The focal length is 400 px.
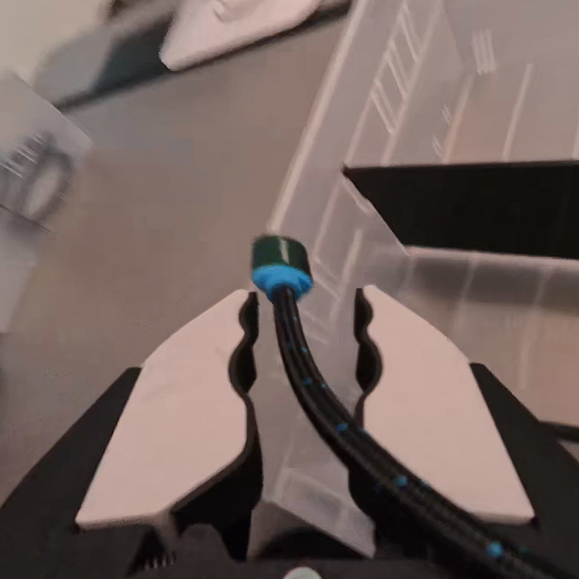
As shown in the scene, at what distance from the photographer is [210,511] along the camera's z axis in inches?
2.64

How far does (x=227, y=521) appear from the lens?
72mm

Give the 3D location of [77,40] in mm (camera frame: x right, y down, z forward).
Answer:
(-364, -427, 747)

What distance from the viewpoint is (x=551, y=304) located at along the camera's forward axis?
184 mm

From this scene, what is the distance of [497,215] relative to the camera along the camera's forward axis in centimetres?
17.0

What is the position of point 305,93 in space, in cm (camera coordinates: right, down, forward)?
(1.6, -16.3, 35.0)

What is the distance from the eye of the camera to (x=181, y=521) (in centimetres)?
6.2

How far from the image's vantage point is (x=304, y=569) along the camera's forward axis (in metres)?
0.050

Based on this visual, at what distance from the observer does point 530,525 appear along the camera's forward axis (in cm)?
5.7

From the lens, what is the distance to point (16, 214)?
0.476 metres

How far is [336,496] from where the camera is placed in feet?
0.531

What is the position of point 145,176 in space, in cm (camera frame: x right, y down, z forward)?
(-15.0, -11.6, 44.2)
